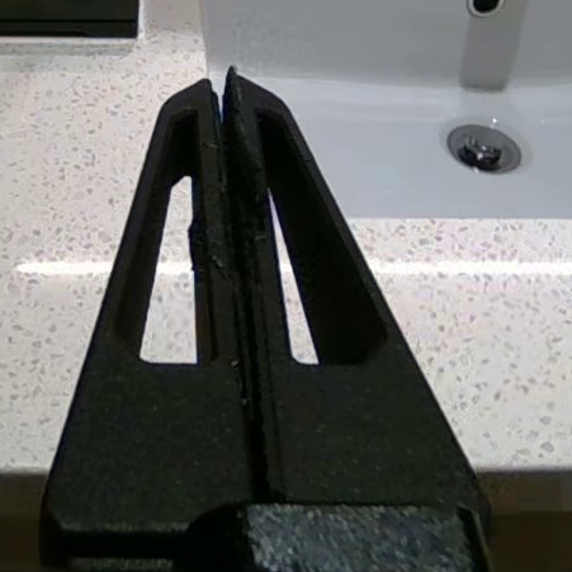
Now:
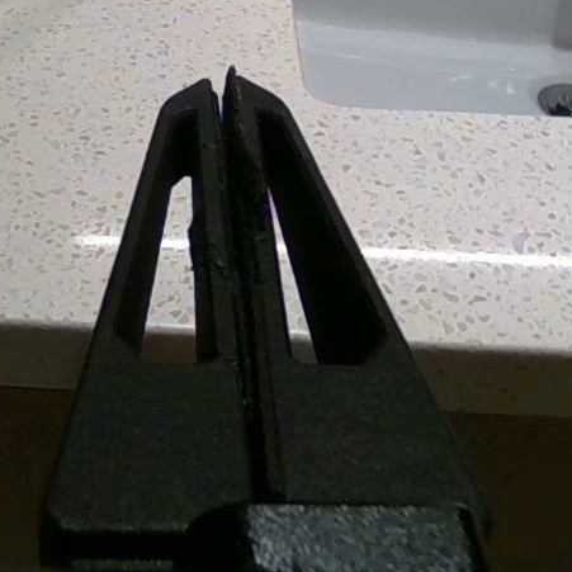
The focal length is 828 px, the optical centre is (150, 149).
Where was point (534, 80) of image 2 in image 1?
[444, 122]
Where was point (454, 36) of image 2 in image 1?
[370, 82]
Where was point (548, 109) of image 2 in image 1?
[456, 153]
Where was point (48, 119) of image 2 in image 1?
out of view
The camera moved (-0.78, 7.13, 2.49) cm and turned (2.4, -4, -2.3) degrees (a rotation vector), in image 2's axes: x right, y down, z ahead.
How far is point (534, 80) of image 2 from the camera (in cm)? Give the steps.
Same point in image 1: (444, 122)
Lens distortion: small
Without the rotation = (444, 122) rotated by (-2.4, 4, 2.3) degrees = (511, 170)
Shift in y = 170 - 80 = 90 px
Pixels from centre = 170 - 149 = 21 px
Depth = (focal length * move down - pixels from centre * move ahead) / shift = (828 * 7.13 - 21 * 2.49) / 90 = (5903.64 - 52.29) / 90 = 5851.35 / 90 = 65.0 cm
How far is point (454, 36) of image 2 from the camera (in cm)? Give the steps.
Same point in image 1: (370, 82)
Lens distortion: small
Without the rotation = (370, 82) rotated by (-2.4, 4, 2.3) degrees = (434, 126)
Shift in y = 126 - 36 = 90 px
Pixels from centre = 126 - 149 = -23 px
Depth = (focal length * move down - pixels from centre * move ahead) / shift = (828 * 7.13 - (-23) * 2.49) / 90 = (5903.64 - (-57.27)) / 90 = 5960.91 / 90 = 66.2 cm
